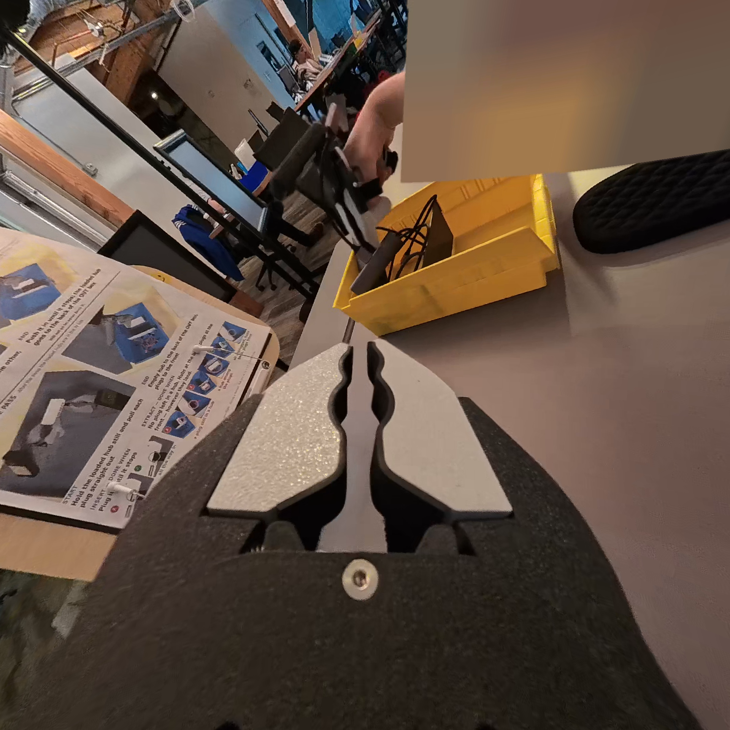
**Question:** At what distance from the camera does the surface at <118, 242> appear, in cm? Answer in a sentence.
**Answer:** The camera sees the surface at <118, 242> at a depth of 77.6 cm.

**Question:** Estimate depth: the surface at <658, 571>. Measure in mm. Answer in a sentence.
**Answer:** Looking through the camera, the surface at <658, 571> is about 206 mm away.

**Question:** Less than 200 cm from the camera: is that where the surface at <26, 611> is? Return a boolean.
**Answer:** false

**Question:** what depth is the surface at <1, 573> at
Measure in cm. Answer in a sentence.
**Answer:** The surface at <1, 573> has a depth from the camera of 448.3 cm.

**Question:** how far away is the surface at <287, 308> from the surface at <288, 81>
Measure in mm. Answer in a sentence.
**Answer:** The actual distance between the surface at <288, 81> and the surface at <287, 308> is close to 3438 mm.

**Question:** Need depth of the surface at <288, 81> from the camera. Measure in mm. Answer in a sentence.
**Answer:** Seen from the camera, the surface at <288, 81> lies at a depth of 4048 mm.

